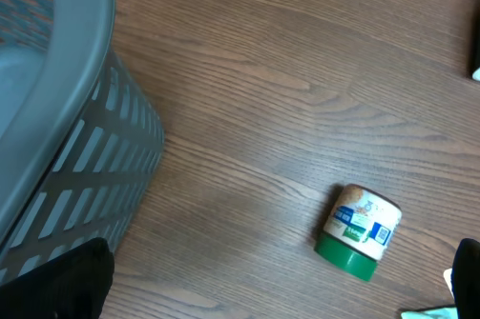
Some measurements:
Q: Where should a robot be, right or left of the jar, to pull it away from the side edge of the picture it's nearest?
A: left
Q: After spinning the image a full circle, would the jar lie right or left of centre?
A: right
